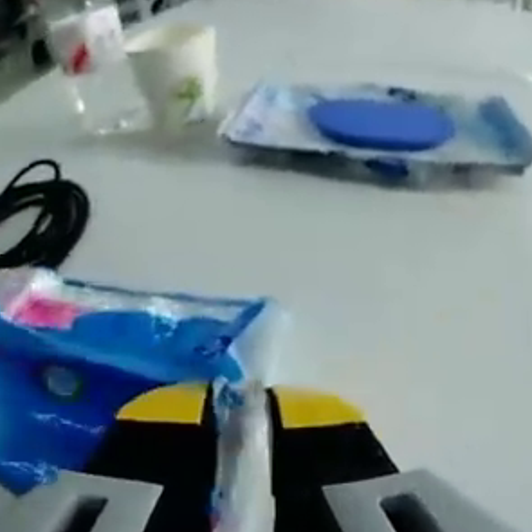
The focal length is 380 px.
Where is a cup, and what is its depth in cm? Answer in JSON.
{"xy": [172, 55], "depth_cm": 23.7}
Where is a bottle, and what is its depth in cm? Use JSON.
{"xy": [80, 13], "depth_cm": 25.4}
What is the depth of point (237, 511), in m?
0.094
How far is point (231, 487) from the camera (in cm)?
9.8
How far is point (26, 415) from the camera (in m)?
0.109
